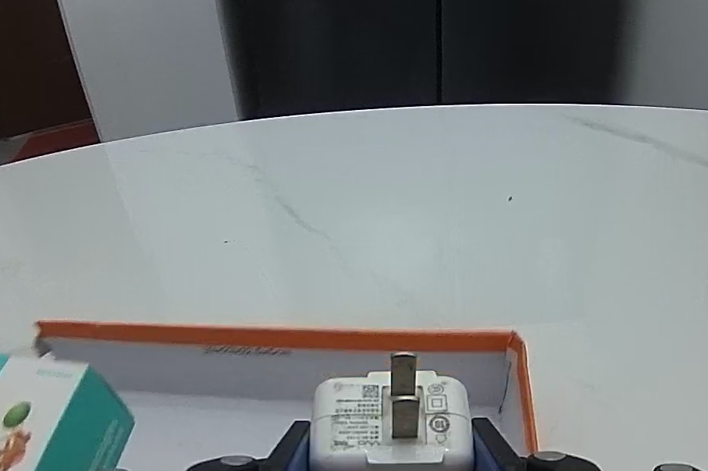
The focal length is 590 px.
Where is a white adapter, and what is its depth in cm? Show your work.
Position in the image: (389, 435)
Endpoints: (311, 439), (471, 439)
Apparent span = 471 - 311 = 160 px
True span ≈ 3.5 cm
Distance from the camera = focal length * true span / apparent span = 590 * 3.5 / 160 = 12.9 cm
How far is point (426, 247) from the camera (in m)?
0.35
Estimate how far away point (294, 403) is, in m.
0.27
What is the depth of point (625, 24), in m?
1.15
